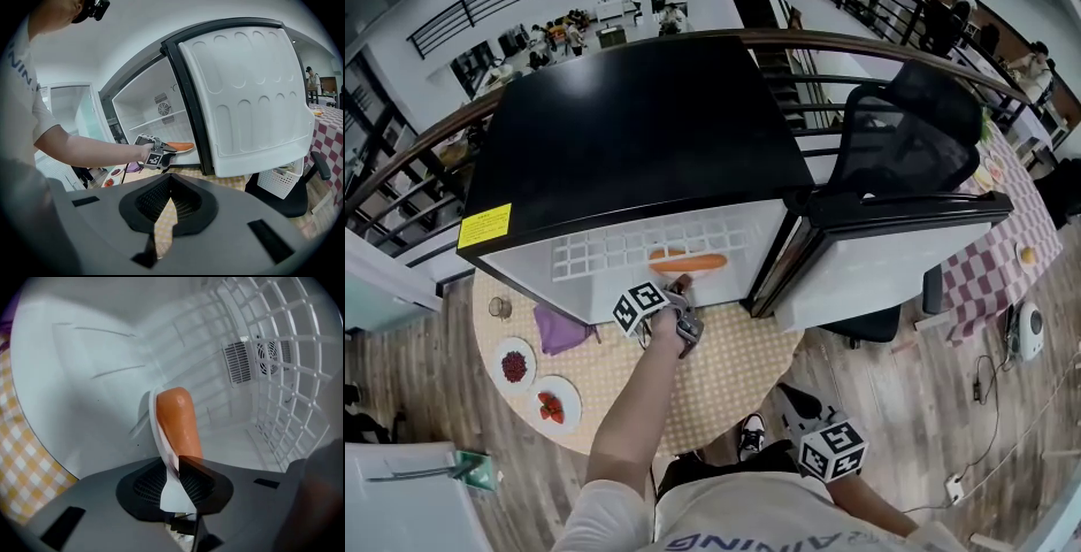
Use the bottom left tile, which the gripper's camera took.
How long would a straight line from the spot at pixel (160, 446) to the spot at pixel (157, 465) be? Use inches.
0.8 in.

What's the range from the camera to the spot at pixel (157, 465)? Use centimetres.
8.6 cm.

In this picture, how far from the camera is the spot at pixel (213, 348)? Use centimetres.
11.0 cm.

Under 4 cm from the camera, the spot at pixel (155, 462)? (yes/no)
No.

